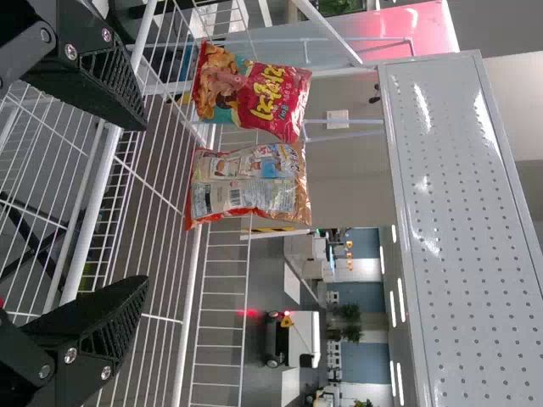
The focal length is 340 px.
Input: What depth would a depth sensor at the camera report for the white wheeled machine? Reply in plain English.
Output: Somewhere near 4.38 m.
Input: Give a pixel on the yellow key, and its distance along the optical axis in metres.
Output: This photo doesn't show any yellow key.
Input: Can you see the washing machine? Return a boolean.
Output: False
